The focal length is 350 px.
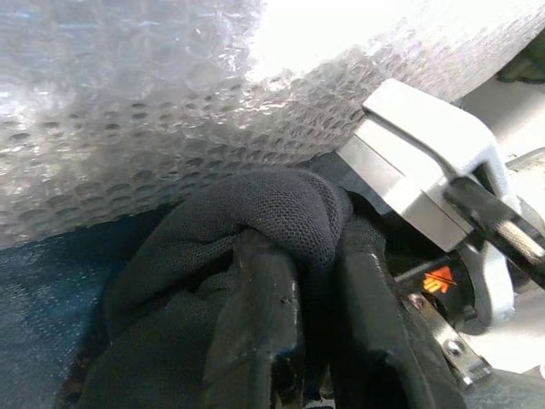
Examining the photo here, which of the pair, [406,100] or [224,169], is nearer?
[406,100]

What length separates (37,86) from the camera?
0.241 ft

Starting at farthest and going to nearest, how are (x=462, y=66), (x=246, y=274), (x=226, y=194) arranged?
(x=462, y=66) > (x=226, y=194) > (x=246, y=274)

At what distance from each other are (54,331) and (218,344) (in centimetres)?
14.7

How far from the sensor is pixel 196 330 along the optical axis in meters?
0.091

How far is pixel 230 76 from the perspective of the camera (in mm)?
96

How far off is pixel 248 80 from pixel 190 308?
6.7 centimetres

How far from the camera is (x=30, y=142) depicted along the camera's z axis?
8.4cm

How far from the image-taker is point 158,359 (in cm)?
9.8

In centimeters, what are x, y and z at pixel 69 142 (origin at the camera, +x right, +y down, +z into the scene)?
(-5.3, -1.5, 9.0)

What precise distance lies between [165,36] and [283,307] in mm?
64

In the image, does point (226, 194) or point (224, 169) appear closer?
point (226, 194)

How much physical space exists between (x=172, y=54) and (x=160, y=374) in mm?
84

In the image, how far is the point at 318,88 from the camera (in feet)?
0.386

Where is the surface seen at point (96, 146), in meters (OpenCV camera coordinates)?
(-0.049, -0.015, 0.095)

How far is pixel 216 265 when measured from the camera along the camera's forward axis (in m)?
0.094

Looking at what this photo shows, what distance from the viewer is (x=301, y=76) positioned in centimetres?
11.0

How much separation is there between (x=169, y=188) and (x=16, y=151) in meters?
0.052

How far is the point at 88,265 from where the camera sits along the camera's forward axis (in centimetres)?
14.3

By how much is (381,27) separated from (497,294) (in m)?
0.091

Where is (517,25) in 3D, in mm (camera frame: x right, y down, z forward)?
(133, -96, 189)

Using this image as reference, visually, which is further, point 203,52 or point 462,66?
point 462,66

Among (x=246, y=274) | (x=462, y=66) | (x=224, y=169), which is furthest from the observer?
(x=462, y=66)
